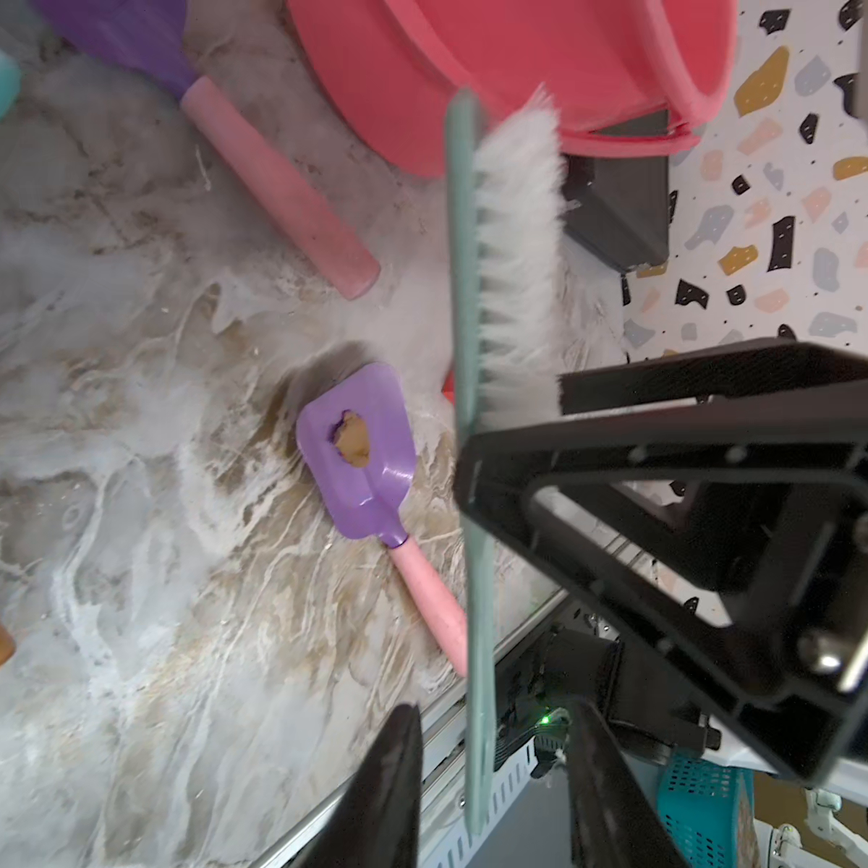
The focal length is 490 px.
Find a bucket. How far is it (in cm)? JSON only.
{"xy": [623, 58], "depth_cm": 18.7}
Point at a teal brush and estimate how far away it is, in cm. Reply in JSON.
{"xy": [507, 167], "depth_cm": 10.2}
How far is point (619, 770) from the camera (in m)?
0.073
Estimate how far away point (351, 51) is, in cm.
23.6
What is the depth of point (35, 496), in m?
0.175
